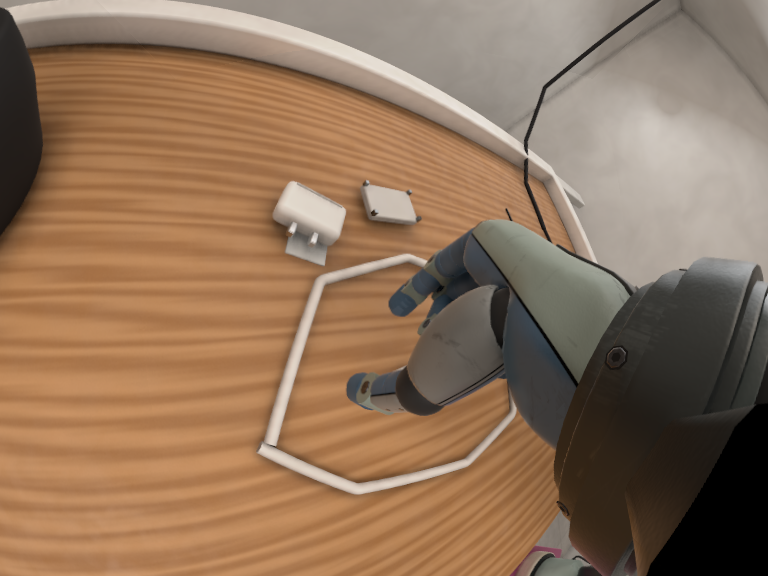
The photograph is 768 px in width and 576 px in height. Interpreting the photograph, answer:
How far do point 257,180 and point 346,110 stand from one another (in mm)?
261

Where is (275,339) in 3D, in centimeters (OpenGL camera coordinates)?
(-10.3, -4.9, -27.8)

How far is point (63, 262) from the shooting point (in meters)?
0.168

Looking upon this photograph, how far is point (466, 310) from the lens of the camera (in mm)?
78

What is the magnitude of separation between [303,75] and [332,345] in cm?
47.8

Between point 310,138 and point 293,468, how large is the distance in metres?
0.415

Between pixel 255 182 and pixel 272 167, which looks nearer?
pixel 255 182

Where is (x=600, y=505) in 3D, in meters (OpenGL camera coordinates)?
(0.029, -0.029, -0.027)

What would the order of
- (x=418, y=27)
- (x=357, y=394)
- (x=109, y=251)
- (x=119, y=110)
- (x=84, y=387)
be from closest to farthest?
1. (x=357, y=394)
2. (x=84, y=387)
3. (x=109, y=251)
4. (x=119, y=110)
5. (x=418, y=27)

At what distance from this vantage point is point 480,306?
0.076m

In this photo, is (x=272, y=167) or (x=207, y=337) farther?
(x=272, y=167)

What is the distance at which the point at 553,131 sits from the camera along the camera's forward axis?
6.687ft

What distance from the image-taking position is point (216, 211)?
28.4 cm

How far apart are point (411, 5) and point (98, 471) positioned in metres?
1.951

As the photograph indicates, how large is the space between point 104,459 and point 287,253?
0.270 metres

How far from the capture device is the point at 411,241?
449 millimetres

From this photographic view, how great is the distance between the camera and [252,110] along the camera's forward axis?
35.9 centimetres

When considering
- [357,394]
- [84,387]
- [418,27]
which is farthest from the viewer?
[418,27]

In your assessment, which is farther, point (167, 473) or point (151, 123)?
point (151, 123)

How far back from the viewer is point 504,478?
38.6 cm

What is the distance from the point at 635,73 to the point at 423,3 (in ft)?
5.642

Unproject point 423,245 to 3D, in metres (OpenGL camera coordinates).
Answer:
(0.060, 0.064, -0.462)

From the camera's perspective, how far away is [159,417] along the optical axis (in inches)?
7.40
